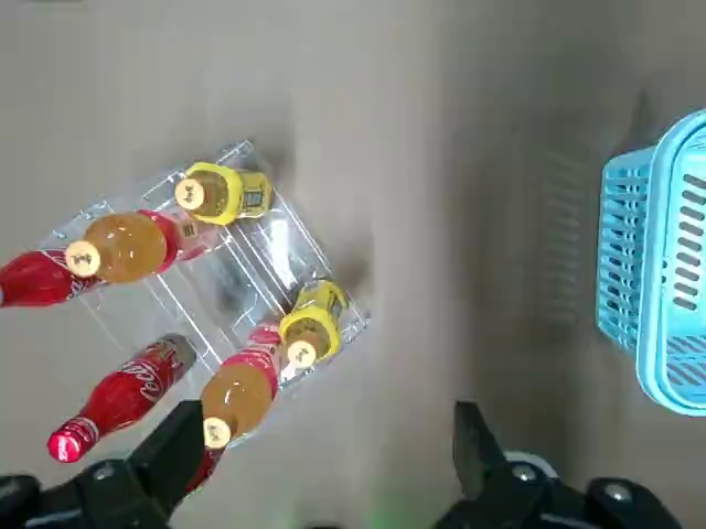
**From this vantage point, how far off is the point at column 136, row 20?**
57.3 cm.

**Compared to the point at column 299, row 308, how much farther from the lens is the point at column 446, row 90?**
9.0 cm.

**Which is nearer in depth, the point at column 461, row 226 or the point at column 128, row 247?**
The point at column 128, row 247.

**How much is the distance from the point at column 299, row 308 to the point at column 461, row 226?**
26.9 cm.

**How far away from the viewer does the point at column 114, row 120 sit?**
59.8 cm.

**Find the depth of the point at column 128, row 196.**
61.2 cm.

